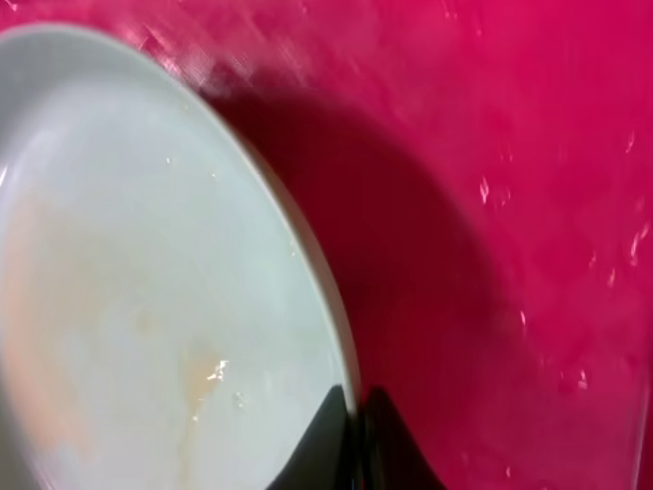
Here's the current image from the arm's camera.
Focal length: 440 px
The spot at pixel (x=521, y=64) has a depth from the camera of 0.100 m.
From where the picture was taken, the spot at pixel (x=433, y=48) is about 0.107 m away.
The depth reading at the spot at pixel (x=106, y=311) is 0.132 m.
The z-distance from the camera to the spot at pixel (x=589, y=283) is 0.100 m.
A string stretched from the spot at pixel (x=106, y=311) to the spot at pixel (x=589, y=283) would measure 0.130 m.
